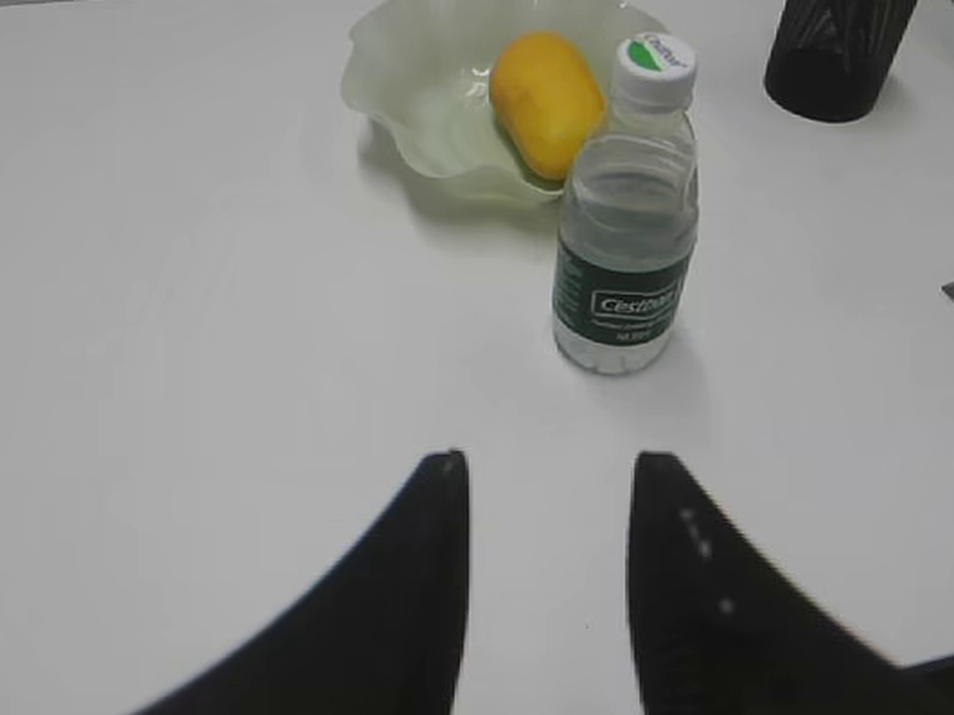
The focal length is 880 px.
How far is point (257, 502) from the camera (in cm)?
38.1
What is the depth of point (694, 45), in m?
0.65
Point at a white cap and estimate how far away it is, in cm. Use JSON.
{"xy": [654, 74], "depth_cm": 32.4}
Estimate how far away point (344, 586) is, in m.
0.08
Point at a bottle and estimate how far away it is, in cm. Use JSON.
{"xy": [629, 212], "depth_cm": 36.2}
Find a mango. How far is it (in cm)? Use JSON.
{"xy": [547, 97], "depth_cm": 51.1}
